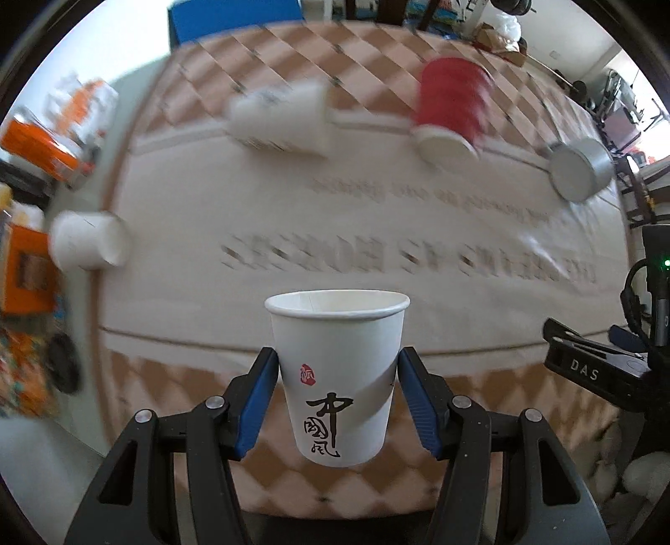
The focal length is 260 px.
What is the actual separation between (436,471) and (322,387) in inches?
8.95

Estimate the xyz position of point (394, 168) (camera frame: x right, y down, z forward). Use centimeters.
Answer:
(5.7, -11.5, 23.3)

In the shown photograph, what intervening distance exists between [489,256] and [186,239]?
305 millimetres

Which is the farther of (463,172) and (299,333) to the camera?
(463,172)

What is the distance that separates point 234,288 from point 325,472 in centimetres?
20.2

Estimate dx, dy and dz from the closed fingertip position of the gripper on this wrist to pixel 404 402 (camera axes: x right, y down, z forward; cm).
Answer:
(6.3, 7.5, 8.6)

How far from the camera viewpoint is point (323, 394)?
0.10m

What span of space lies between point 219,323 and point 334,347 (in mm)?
165

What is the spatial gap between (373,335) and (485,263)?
0.642 ft

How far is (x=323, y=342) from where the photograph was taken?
92mm

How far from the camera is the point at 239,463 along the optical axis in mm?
206

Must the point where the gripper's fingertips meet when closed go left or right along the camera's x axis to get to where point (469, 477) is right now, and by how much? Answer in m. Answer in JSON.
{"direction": "right", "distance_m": 0.031}

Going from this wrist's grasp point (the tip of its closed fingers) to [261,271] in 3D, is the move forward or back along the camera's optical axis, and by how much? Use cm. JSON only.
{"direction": "forward", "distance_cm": 9.1}

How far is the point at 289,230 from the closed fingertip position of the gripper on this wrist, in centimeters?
13.3

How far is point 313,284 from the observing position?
0.22 meters

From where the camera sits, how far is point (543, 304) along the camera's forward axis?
0.748ft

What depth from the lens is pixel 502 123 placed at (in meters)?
0.24

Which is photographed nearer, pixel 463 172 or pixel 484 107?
pixel 484 107

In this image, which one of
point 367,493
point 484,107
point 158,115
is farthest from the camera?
point 158,115

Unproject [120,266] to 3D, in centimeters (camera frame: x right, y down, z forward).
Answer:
(-24.8, -2.1, 21.7)

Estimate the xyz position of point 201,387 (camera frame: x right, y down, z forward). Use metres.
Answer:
(-0.131, 0.100, 0.211)

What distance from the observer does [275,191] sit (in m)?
0.23

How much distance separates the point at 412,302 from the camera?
0.22 metres

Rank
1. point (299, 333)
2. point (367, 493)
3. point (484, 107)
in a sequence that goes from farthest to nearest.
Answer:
point (367, 493)
point (484, 107)
point (299, 333)

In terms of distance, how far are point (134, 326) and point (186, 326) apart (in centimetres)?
7.5

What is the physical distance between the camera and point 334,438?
0.341 feet

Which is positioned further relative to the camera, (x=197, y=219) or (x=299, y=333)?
(x=197, y=219)
